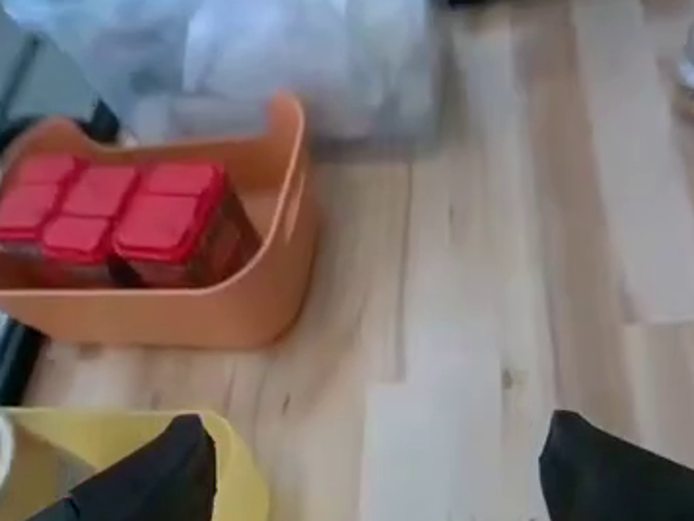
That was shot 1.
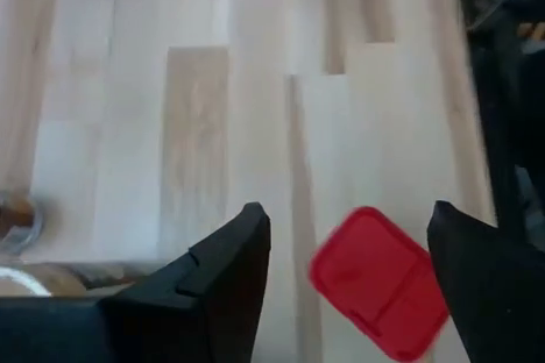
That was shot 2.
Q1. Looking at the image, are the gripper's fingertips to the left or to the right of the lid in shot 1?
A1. right

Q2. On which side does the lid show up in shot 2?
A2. right

